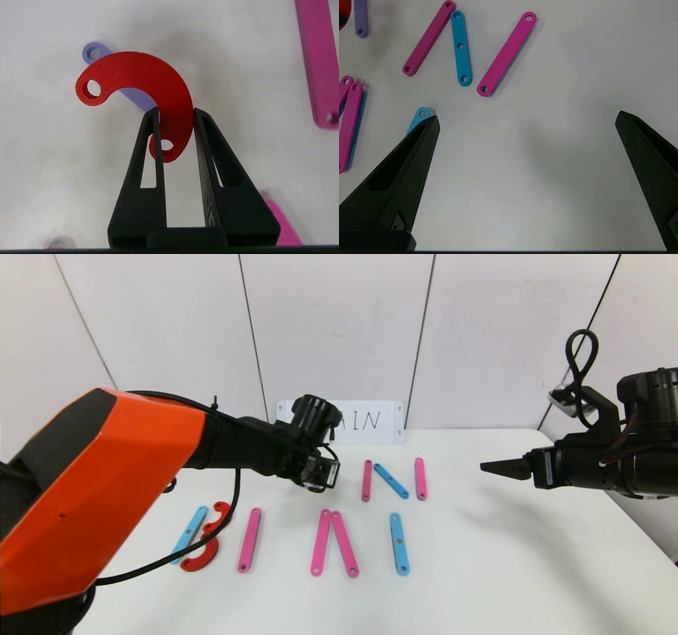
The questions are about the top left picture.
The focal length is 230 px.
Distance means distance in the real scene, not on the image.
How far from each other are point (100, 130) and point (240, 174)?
12.2 cm

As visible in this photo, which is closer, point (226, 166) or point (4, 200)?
point (226, 166)

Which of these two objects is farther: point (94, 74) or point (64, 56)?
point (64, 56)

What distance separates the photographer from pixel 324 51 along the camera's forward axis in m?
0.164

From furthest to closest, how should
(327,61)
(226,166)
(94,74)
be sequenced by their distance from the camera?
(327,61), (94,74), (226,166)

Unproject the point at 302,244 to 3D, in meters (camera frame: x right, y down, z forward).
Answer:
(0.093, 0.082, 0.163)

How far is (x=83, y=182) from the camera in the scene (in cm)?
17.6

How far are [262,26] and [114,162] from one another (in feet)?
0.497

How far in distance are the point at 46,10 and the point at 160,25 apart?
0.093 m

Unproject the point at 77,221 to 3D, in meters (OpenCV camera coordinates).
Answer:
(-0.072, 0.074, 0.176)

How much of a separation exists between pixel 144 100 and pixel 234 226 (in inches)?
4.77

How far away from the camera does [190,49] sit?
0.566ft

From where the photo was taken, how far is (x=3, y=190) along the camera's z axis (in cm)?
17.8

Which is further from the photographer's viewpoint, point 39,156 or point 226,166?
point 39,156

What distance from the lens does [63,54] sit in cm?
17.6

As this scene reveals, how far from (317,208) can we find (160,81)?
0.486 ft

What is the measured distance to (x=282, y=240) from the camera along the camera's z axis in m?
0.162

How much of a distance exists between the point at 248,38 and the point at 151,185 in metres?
0.132

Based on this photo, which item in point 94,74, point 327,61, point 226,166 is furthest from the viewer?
point 327,61

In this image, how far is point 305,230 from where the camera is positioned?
169 mm

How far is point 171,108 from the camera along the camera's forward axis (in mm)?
127

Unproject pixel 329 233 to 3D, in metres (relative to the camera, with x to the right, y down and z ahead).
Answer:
(0.116, 0.077, 0.169)

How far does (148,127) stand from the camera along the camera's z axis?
113 millimetres
